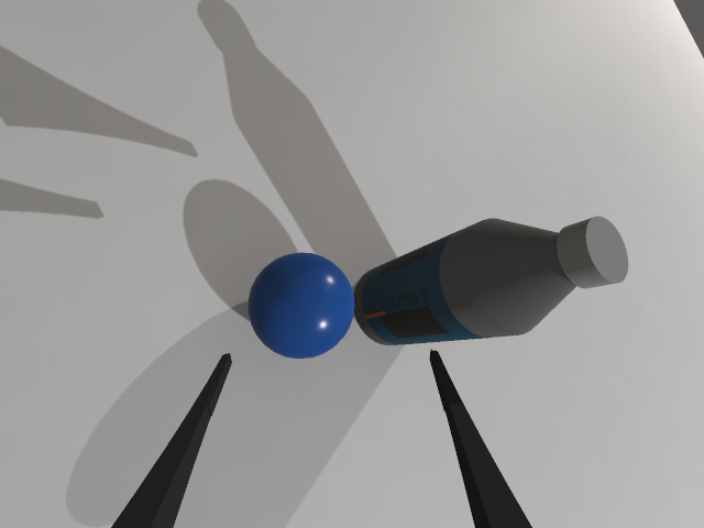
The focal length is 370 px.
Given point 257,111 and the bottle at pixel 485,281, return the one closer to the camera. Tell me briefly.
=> The bottle at pixel 485,281, by the look of it.
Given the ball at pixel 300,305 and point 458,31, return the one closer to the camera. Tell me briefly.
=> The ball at pixel 300,305, by the look of it.
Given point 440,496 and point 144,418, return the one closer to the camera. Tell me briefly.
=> Point 144,418, by the look of it.
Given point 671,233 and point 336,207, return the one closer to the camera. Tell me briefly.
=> Point 336,207, by the look of it.
